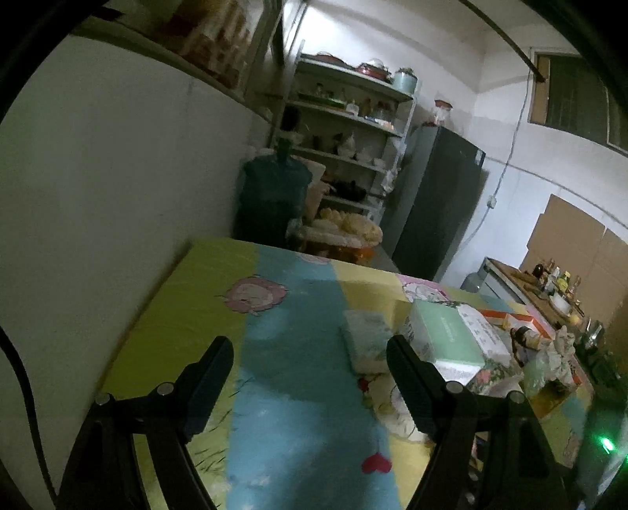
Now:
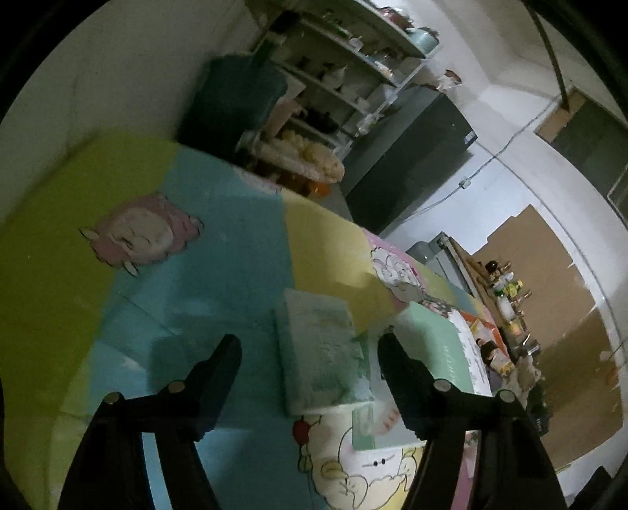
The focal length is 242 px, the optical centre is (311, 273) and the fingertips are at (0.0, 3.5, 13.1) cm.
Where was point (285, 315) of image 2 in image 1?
[345, 322]
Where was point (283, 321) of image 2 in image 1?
[345, 326]
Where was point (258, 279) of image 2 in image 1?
[327, 310]
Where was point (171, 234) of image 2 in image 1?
[271, 295]
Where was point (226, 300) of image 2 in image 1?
[311, 322]
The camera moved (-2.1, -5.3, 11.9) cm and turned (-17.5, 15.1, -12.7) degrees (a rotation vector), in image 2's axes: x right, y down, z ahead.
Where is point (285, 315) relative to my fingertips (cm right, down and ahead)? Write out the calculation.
Match in image 1: (345, 322)
Lens distortion: small
Without the rotation = (345, 322) rotated by (17.5, -15.1, 12.7) degrees = (278, 247)
Parallax in y = 247 - 315 = -68 px
Pixels from centre = 247 - 273 = -26 px
Depth = (focal length × move down - pixels from centre × move ahead) / parallax = (242 × (-5.3) - (-26) × 11.9) / (-68) = (-1282.6 - (-309.4)) / (-68) = -973.2 / (-68) = 14.3 cm
Right of the camera = (x - centre x) × depth / focal length = (285 - 311) × 14.3 / 242 = -1.5 cm
Down from the camera = (y - centre y) × depth / focal length = (315 - 273) × 14.3 / 242 = 2.5 cm
From the fingertips = (right, down, depth) - fingertips = (-1.5, 2.5, 14.3) - (0.0, 3.5, 13.1) = (-1.5, -1.0, 1.2) cm
Between the fingers? maybe
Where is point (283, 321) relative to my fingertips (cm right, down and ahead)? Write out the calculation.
Match in image 1: (345, 326)
Lens distortion: small
Without the rotation = (345, 326) rotated by (17.5, -15.1, 12.7) degrees = (277, 250)
Parallax in y = 250 - 321 = -71 px
Pixels from centre = 250 - 273 = -23 px
Depth = (focal length × move down - pixels from centre × move ahead) / parallax = (242 × (-5.3) - (-23) × 11.9) / (-71) = (-1282.6 - (-273.7)) / (-71) = -1008.9 / (-71) = 14.2 cm
Right of the camera = (x - centre x) × depth / focal length = (283 - 311) × 14.2 / 242 = -1.6 cm
Down from the camera = (y - centre y) × depth / focal length = (321 - 273) × 14.2 / 242 = 2.8 cm
From the fingertips = (right, down, depth) - fingertips = (-1.6, 2.8, 14.2) - (0.0, 3.5, 13.1) = (-1.6, -0.7, 1.1) cm
Between the fingers? maybe
